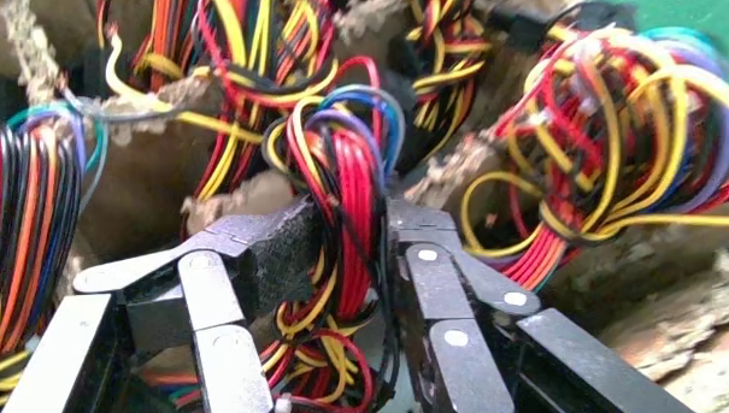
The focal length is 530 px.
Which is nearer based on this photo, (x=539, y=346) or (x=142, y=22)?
(x=539, y=346)

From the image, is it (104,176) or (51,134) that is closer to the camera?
(51,134)

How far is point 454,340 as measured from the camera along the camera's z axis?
0.292 ft

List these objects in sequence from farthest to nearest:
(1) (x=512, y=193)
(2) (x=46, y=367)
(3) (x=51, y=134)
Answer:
(1) (x=512, y=193), (3) (x=51, y=134), (2) (x=46, y=367)

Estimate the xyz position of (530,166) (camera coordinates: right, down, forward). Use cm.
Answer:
(5.1, -1.2, 16.6)

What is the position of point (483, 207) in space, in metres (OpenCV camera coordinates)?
(0.040, 0.000, 0.182)

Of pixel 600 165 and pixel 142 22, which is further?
pixel 142 22

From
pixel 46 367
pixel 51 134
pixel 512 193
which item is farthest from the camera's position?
pixel 512 193

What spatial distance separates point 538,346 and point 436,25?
132 mm

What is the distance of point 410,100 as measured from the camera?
0.195m

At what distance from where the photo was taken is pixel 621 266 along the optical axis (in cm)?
18.8

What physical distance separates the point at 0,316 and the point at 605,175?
16.4 cm

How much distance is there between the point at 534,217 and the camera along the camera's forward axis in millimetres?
182

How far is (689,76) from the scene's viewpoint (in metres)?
0.124

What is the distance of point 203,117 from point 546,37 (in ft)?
0.380

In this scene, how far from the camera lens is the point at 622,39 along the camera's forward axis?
0.133m

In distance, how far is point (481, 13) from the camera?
0.648 ft

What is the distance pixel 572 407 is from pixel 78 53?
0.240 m

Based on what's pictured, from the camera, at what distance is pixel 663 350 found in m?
0.153

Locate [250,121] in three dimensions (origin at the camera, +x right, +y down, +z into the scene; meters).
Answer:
(-0.038, -0.029, 0.172)

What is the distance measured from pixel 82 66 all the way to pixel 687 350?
0.721ft

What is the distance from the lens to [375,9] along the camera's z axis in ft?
0.667

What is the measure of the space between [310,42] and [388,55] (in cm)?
5.0
